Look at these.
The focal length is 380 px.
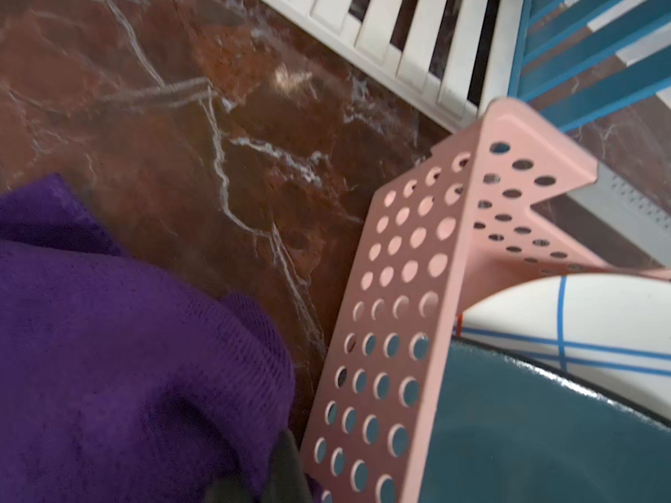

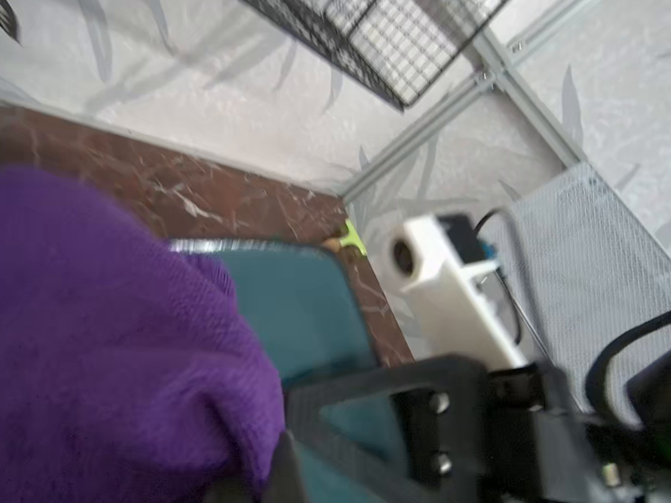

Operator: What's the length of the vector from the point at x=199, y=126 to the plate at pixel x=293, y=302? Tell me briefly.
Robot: They're about 19.3 in apart.
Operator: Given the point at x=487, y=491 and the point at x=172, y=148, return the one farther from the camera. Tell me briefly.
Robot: The point at x=172, y=148.
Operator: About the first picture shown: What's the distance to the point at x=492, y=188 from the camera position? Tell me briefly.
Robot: The point at x=492, y=188 sits about 8.1 in away.
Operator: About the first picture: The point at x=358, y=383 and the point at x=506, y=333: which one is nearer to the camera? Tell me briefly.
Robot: Looks like the point at x=358, y=383.
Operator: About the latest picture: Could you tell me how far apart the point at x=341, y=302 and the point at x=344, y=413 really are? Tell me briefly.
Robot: Looks like 1.8 in.
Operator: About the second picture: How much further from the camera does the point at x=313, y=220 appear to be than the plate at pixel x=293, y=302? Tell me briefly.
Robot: Depth difference is 22.7 in.
